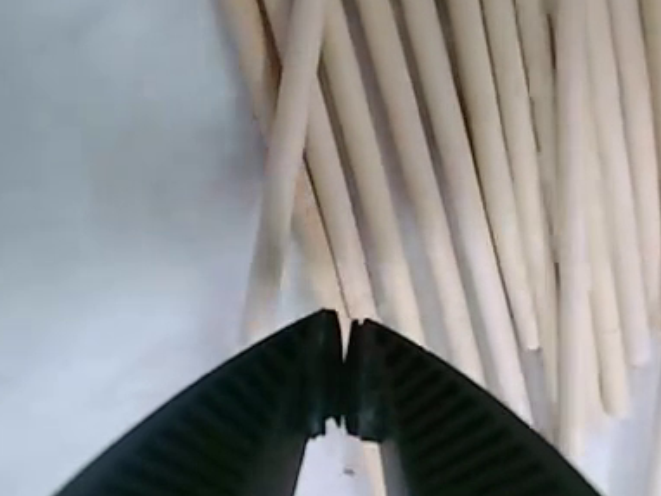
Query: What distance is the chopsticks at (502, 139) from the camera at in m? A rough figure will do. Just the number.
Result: 0.15
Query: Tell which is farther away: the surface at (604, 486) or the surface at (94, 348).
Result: surface at (604, 486)
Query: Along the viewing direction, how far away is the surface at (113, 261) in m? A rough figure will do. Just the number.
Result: 0.15
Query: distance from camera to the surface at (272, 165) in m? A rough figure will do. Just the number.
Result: 0.15
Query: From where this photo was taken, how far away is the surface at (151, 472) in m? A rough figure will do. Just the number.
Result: 0.09
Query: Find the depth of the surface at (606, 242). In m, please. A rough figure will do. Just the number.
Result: 0.16
